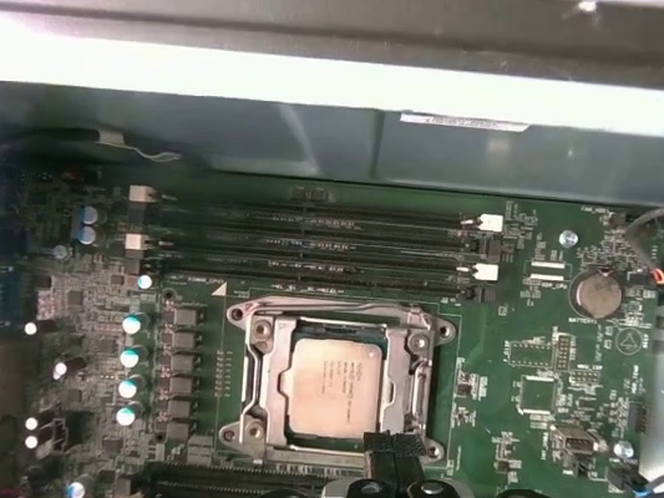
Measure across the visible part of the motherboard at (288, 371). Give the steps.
Actual size ~ 28.5 cm
Edges: (39, 358), (646, 390)
Size in pixels = sqrt((646 - 39)**2 + (390 - 358)**2) = 608 px
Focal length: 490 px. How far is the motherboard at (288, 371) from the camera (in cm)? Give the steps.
Depth = focal length * actual size / size in pixels = 490 * 28.5 / 608 = 23.0 cm
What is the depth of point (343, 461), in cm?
22.8
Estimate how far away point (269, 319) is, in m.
0.222
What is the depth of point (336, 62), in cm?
7.3
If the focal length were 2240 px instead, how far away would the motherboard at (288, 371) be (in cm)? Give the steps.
Depth = focal length * actual size / size in pixels = 2240 * 28.5 / 608 = 105.0 cm
